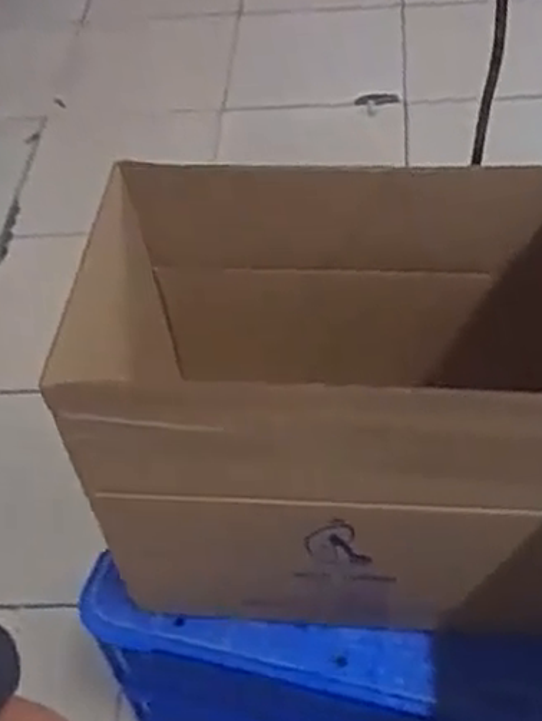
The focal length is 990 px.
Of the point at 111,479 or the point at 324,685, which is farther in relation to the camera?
the point at 324,685

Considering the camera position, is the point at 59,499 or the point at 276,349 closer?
the point at 276,349

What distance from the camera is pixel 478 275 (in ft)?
3.28

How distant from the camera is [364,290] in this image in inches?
40.94

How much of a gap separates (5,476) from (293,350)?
3.026 ft

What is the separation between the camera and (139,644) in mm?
1061

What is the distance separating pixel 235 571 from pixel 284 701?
180mm

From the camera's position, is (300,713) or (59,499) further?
(59,499)

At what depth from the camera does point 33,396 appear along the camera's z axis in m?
1.72

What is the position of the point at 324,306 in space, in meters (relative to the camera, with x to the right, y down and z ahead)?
(0.058, -0.058, 1.063)

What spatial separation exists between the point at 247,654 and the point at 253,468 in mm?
294

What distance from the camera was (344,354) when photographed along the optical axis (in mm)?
1106

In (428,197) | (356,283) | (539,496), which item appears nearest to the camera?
(539,496)

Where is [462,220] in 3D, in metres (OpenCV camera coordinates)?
(0.185, -0.136, 0.954)

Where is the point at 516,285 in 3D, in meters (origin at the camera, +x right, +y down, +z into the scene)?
(0.250, -0.076, 0.998)

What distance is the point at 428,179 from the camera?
3.017 ft

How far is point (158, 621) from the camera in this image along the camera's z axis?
1.05 m

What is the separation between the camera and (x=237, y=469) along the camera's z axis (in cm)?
82.6

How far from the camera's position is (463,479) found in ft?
2.59

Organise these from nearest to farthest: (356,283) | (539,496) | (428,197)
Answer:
(539,496), (428,197), (356,283)

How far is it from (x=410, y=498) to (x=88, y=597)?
425 millimetres

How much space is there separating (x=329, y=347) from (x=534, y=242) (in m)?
0.26

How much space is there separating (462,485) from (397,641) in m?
0.27
